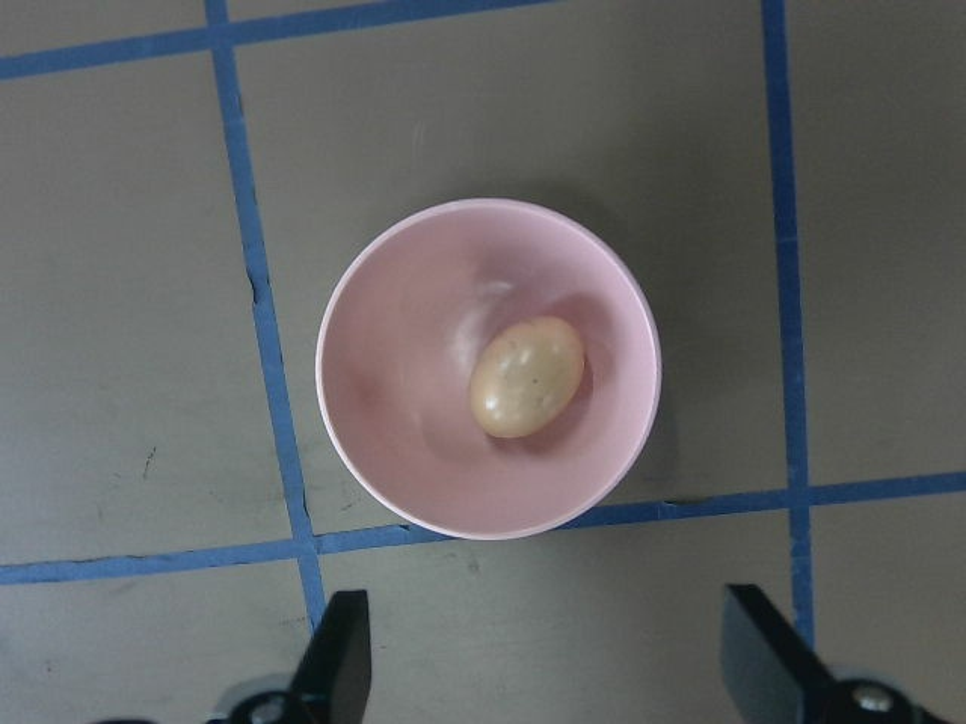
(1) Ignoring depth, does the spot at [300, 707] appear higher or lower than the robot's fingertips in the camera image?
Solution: lower
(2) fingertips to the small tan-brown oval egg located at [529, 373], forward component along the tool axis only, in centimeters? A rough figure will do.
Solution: 13 centimeters
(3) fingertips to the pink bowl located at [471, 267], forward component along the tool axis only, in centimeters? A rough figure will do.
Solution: 15 centimeters
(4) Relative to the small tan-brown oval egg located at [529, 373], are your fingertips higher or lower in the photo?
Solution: lower
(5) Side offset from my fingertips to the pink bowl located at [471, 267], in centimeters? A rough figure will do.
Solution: 2 centimeters left
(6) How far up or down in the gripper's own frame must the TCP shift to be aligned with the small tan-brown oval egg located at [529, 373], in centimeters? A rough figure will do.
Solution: 4 centimeters up
